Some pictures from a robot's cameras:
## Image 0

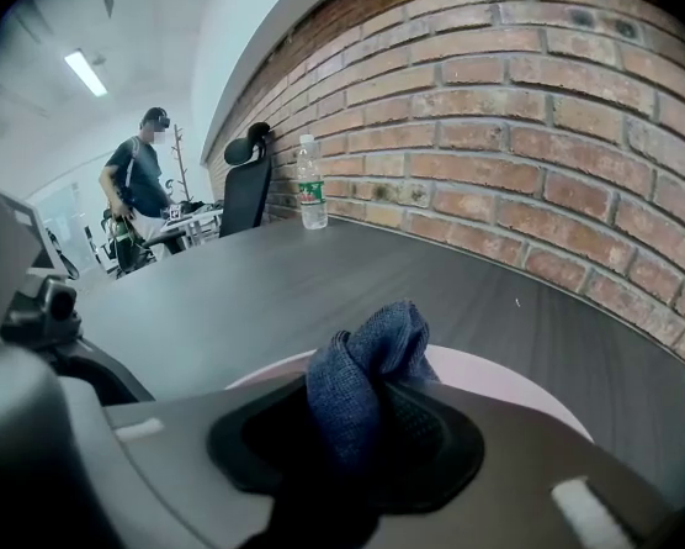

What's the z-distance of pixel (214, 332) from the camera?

181 millimeters

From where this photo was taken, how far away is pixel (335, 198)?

537 millimeters

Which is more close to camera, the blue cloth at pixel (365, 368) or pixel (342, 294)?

The blue cloth at pixel (365, 368)

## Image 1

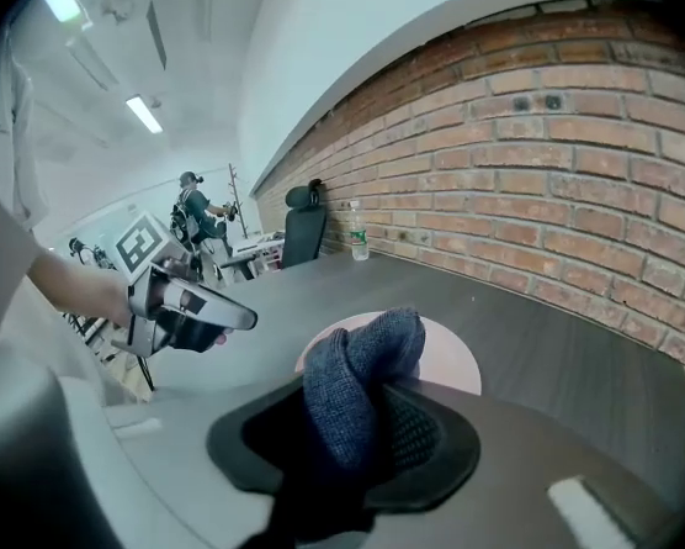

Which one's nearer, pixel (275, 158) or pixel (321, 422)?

Pixel (321, 422)

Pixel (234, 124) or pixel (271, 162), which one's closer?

Pixel (271, 162)

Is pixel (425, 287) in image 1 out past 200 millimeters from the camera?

Yes

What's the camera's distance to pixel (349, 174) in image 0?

465 millimeters

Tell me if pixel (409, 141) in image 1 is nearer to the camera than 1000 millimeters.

Yes

